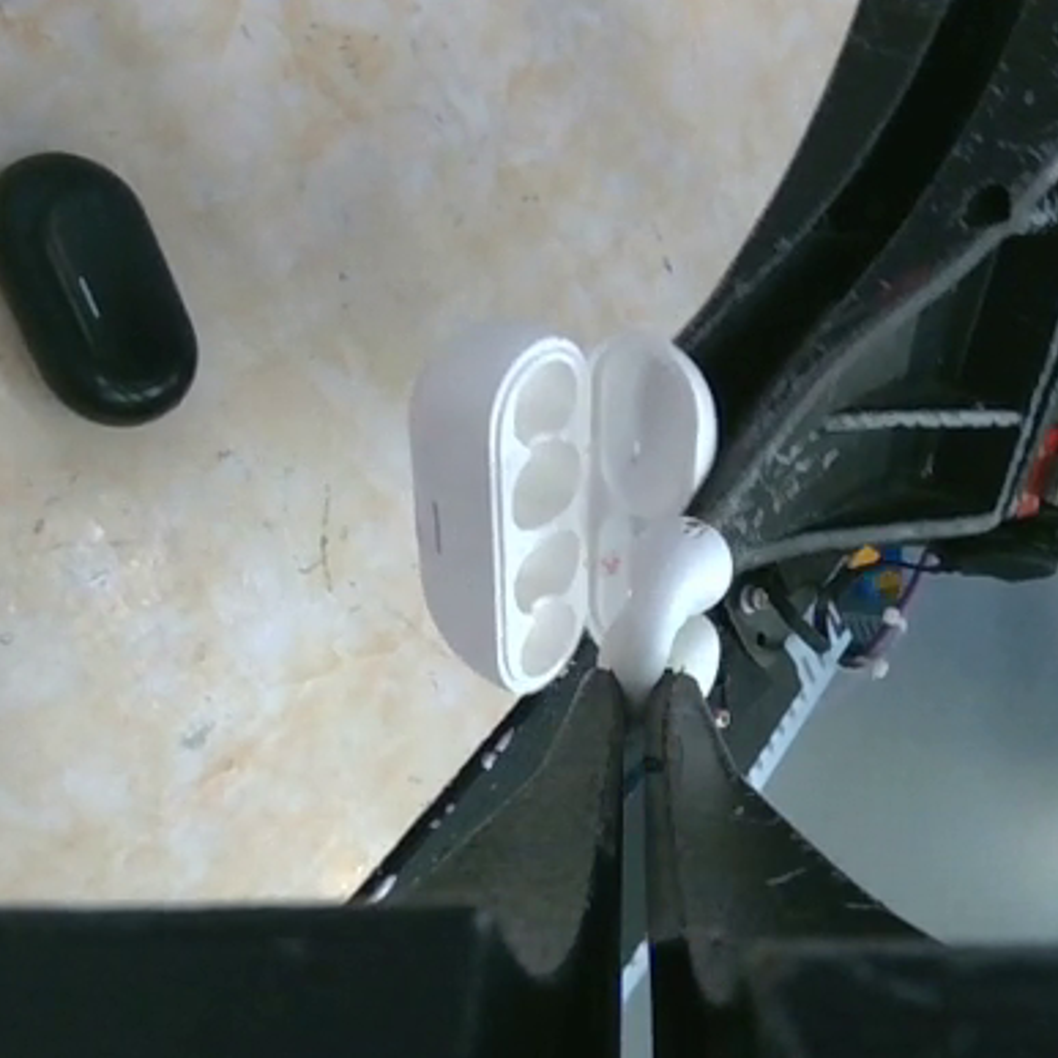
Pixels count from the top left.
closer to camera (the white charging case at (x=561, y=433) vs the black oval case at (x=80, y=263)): the white charging case
